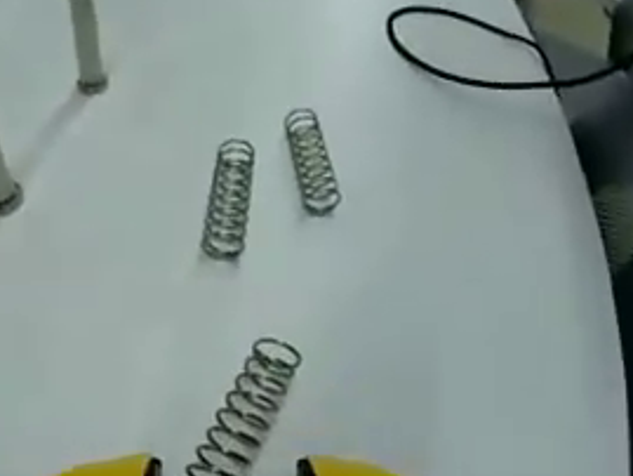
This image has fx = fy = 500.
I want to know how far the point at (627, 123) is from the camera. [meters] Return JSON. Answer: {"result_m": 0.263}
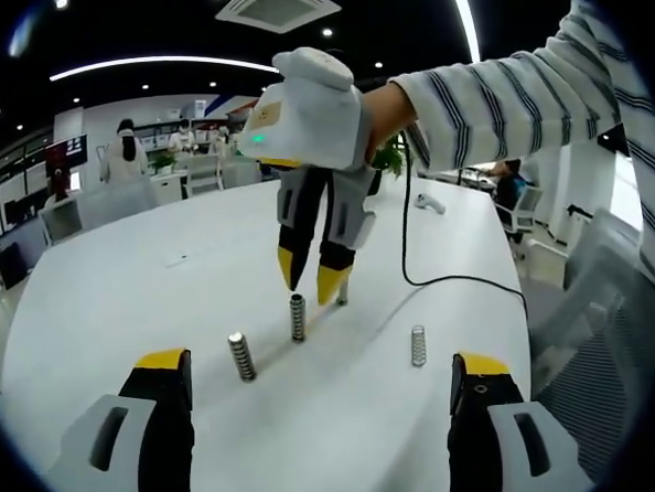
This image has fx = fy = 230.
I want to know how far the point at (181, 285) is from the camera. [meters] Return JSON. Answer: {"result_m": 0.319}
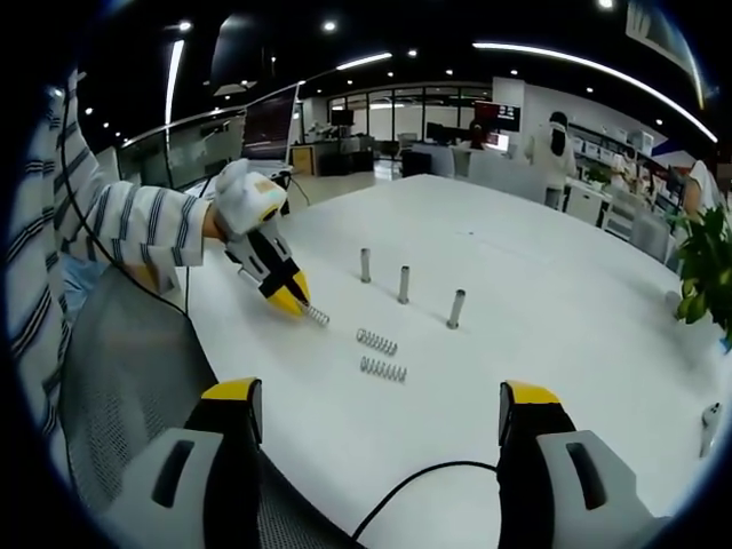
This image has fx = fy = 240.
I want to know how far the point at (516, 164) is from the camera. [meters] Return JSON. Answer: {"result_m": 1.004}
